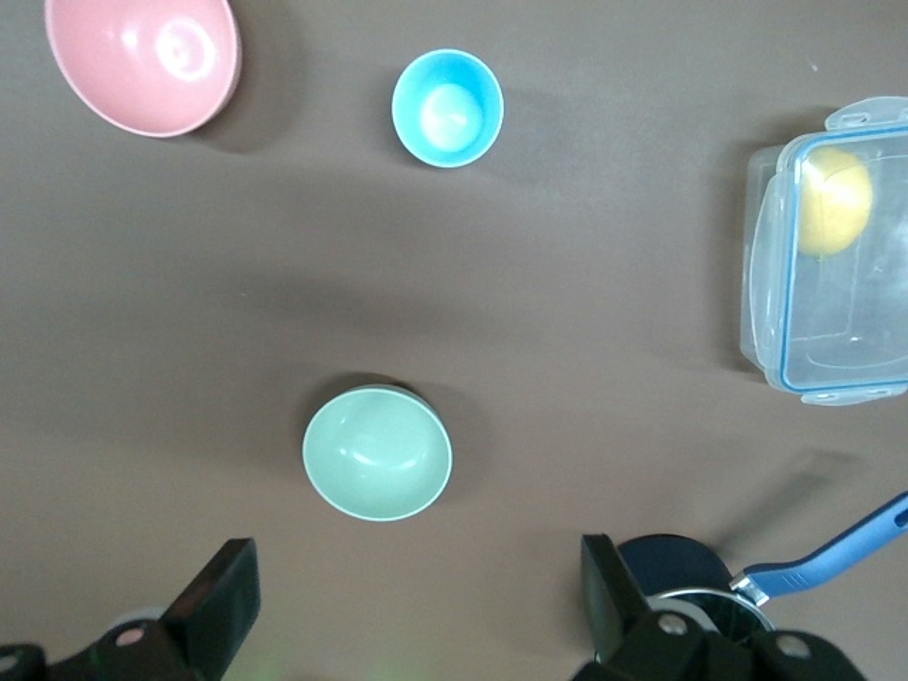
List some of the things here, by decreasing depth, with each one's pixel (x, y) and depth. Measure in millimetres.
- mint green bowl: [372, 453], 543 mm
- blue handled saucepan: [680, 573], 517 mm
- clear plastic container: [825, 305], 468 mm
- blue cup: [447, 105], 445 mm
- pink bowl: [156, 68], 436 mm
- yellow lemon: [836, 185], 414 mm

